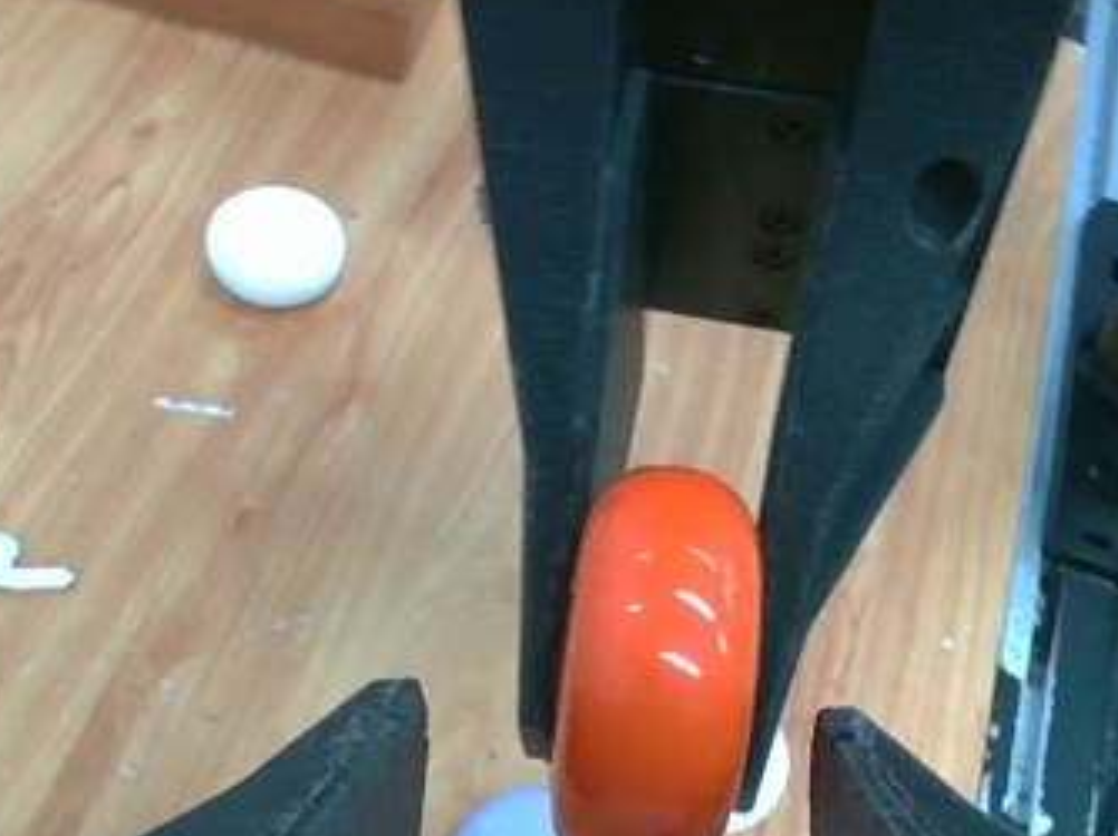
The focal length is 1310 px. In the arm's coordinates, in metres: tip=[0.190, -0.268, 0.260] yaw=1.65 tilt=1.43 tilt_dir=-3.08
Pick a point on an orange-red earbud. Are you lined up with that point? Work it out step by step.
Orange-red earbud: at (654, 697)
Going straight down, the gripper lands at: (606, 719)
Error right in the picture ~ 0.003 m
Error up in the picture ~ -0.005 m
Picture right, in the arm's axes = (cos(yaw), sin(yaw)) = (cos(1.65), sin(1.65)) = (-0.079, 0.997)
Picture up, in the arm's axes = (-sin(yaw), cos(yaw)) = (-0.997, -0.079)
Move = error right * picture right + error up * picture up = 0.003 * (-0.079, 0.997) + (-0.005) * (-0.997, -0.079) = (0.005, 0.003) m
New position = tip + move = (0.190, -0.268) + (0.005, 0.003) = (0.195, -0.265) m
Distance to move = sqrt(0.005**2 + 0.003**2) = 0.006 m
Lined up (within 0.02 m)? 0.006 < 0.02, so yes
